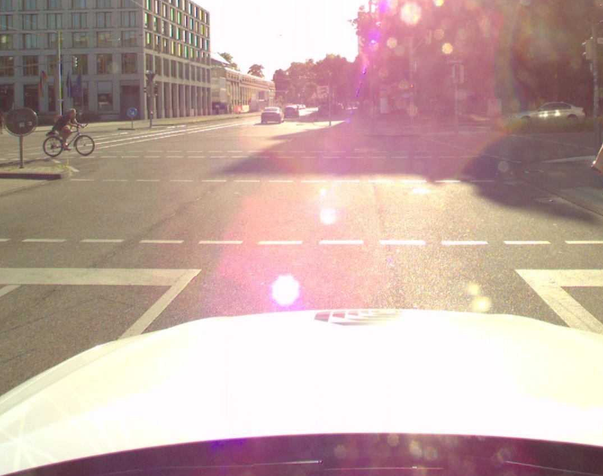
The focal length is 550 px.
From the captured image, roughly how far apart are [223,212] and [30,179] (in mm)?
5805

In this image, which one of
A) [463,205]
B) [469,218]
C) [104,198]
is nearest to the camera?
[469,218]

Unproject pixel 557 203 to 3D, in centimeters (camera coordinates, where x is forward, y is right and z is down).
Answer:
(847, 407, -51)

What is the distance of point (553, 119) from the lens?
2479 cm

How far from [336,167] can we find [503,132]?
1273 cm

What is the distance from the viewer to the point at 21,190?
10.7m

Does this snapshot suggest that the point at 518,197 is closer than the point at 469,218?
No

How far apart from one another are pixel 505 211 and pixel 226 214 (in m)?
4.07

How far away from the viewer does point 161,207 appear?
8.71 meters

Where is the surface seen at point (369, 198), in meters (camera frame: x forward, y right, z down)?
(9.24, 1.16, -0.65)

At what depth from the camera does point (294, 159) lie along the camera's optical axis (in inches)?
622

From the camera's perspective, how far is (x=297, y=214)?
805 cm

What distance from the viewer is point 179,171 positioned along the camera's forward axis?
13383mm

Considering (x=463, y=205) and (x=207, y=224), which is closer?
(x=207, y=224)

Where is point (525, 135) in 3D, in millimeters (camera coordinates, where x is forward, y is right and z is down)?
(21826, 9392, -4095)

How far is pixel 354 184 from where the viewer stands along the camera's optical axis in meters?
10.9

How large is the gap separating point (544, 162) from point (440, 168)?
281 cm

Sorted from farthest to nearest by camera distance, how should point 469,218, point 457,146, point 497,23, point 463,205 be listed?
point 497,23 → point 457,146 → point 463,205 → point 469,218

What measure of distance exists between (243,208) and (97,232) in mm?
2228

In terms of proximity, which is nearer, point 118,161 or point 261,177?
point 261,177

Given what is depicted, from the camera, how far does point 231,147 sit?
20.3 metres

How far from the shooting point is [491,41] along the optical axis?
37518 mm

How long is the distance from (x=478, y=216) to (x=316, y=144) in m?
13.9
